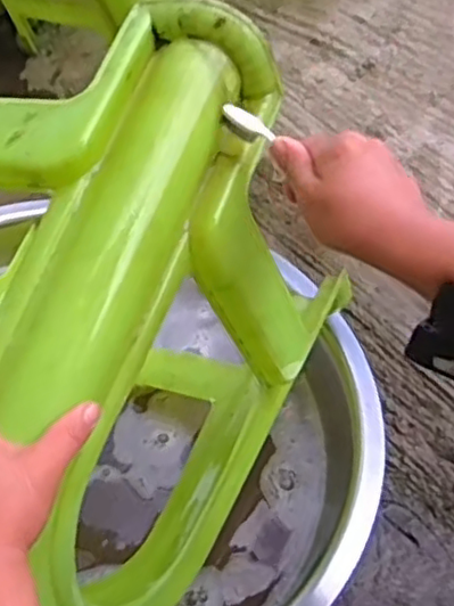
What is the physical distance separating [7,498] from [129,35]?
13.05 inches

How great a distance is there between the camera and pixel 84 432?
1.450 feet

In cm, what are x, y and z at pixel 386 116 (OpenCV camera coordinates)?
(23.1, -26.9, 112.2)

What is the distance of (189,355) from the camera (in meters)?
0.857

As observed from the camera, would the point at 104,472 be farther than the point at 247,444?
Yes

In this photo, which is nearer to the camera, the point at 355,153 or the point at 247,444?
the point at 355,153

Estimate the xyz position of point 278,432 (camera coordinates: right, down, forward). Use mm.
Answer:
(60, 152, 851)

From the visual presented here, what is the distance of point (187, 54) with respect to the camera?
52.9 centimetres

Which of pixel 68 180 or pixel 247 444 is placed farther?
pixel 247 444

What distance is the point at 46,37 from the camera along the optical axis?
1.454 metres

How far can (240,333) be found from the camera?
2.032 ft

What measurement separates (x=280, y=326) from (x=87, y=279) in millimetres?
223

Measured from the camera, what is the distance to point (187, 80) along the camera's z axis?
1.725ft

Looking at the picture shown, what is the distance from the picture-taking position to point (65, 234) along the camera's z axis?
0.485 meters

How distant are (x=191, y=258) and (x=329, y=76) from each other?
73.2 cm

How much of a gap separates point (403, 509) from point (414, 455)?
7.0 cm

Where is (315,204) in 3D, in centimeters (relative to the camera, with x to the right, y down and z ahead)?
(5.6, -6.2, 48.1)

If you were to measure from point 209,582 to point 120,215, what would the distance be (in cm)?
40.6

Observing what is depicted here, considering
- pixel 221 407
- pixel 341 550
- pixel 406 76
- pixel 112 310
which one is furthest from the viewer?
pixel 406 76

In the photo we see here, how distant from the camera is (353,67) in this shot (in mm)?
1177

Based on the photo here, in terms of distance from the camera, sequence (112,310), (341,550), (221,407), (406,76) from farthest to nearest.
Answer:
(406,76), (221,407), (341,550), (112,310)

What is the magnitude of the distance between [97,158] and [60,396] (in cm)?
16.9

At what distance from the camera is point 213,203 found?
54.0cm
